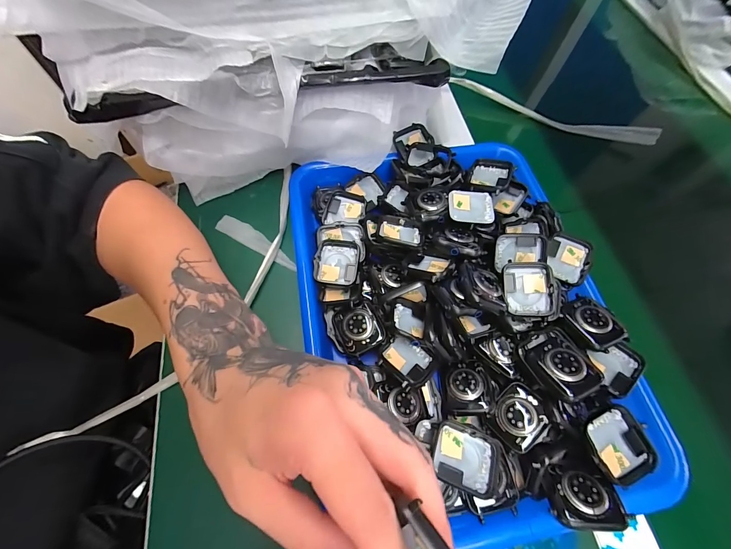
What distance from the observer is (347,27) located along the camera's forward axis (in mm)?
233

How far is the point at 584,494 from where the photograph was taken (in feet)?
0.670

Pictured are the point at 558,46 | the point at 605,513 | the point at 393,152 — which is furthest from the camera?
the point at 558,46

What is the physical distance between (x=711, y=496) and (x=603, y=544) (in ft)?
2.750

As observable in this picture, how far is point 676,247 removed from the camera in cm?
183.0

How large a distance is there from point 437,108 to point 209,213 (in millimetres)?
329

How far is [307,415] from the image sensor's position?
124mm

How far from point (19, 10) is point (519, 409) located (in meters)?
0.421

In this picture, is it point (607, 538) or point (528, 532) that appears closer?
point (528, 532)

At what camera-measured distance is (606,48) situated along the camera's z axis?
67.7 cm

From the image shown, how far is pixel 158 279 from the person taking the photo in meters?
0.199

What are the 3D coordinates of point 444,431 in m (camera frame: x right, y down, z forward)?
(0.055, 0.109, 0.224)

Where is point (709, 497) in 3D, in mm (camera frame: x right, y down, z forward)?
(765, 497, 717)

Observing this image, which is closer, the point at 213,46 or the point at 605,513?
the point at 605,513

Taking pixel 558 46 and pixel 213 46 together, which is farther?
pixel 558 46

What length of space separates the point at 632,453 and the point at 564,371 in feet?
0.234

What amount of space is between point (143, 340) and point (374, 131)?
419 millimetres

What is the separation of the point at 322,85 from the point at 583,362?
0.939ft

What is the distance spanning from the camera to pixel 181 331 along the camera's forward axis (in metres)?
0.178

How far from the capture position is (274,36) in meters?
0.233

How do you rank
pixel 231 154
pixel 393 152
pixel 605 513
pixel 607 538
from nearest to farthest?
pixel 605 513 < pixel 607 538 < pixel 231 154 < pixel 393 152

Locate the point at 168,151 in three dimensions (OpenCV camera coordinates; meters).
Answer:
(-0.175, -0.109, 0.285)

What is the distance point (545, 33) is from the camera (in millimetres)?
697
